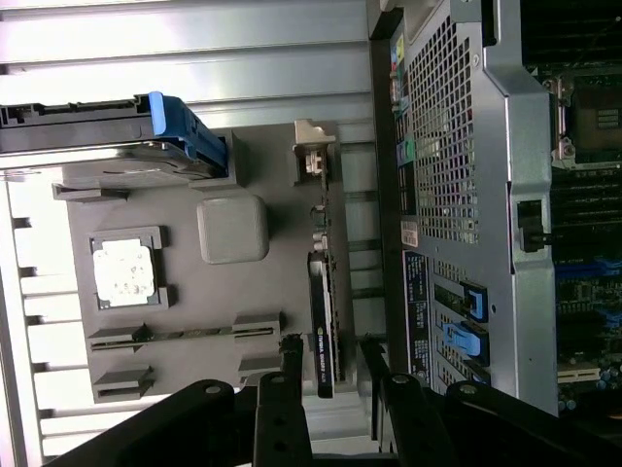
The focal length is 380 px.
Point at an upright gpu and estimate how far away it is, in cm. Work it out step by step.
Pixel: (323, 293)
Edges: (316, 251), (328, 397)
Size in pixels = sqrt((328 - 316)^2 + (397 - 251)^2) = 146 px
Real size ≈ 9.2 cm
Depth = focal length * real size / size in pixels = 380 * 9.2 / 146 = 23.9 cm
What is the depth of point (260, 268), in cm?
30.5
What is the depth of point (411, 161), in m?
0.26
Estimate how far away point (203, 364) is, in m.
0.31
